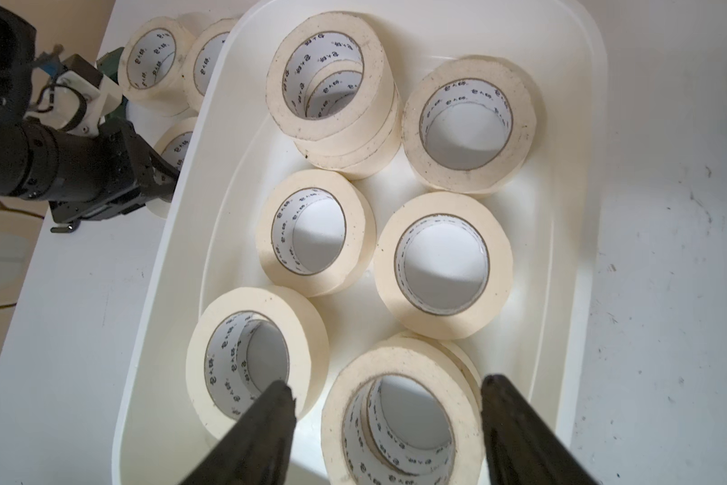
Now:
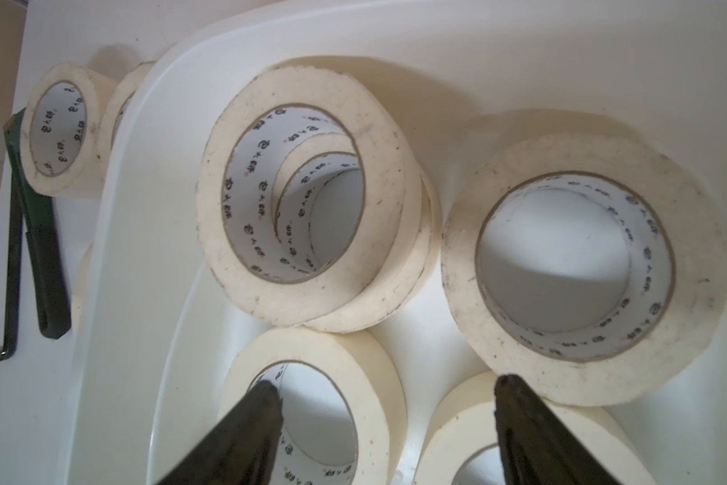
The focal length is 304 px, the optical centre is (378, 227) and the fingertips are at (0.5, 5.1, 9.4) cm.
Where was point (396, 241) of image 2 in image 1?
[378, 99]
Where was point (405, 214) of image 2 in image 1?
[384, 88]
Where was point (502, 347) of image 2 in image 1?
[430, 166]
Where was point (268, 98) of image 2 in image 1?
[315, 28]
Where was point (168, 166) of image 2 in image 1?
[247, 67]
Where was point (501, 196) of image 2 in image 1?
[435, 90]
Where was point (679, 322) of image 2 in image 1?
[513, 147]
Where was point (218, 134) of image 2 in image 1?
[283, 46]
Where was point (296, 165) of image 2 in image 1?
[322, 77]
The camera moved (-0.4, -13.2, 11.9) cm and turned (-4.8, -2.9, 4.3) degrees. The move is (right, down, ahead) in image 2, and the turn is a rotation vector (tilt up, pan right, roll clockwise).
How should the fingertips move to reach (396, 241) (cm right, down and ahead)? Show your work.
Same point in image 1: (378, 99)
Lens distortion: small, but non-square pixels can throw off triangulation
Estimated depth ~ 13.1 cm
Right of the camera = (x - centre x) * depth / focal length = (396 - 378) * 13.1 / 304 = 0.8 cm
Down from the camera = (y - centre y) * depth / focal length = (241 - 227) * 13.1 / 304 = 0.6 cm
From the fingertips = (right, down, depth) - fingertips = (0.8, 0.6, 13.1) - (0.5, 5.1, 9.4) = (0.3, -4.5, 3.7) cm
Between the fingers? no
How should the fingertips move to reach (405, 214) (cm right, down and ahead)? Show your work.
Same point in image 1: (384, 88)
Lens distortion: small, but non-square pixels can throw off triangulation
Estimated depth ~ 13.3 cm
Right of the camera = (x - centre x) * depth / focal length = (405 - 378) * 13.3 / 304 = 1.2 cm
Down from the camera = (y - centre y) * depth / focal length = (214 - 227) * 13.3 / 304 = -0.6 cm
From the fingertips = (right, down, depth) - fingertips = (1.2, -0.6, 13.3) - (0.5, 5.1, 9.4) = (0.7, -5.7, 3.9) cm
Between the fingers? no
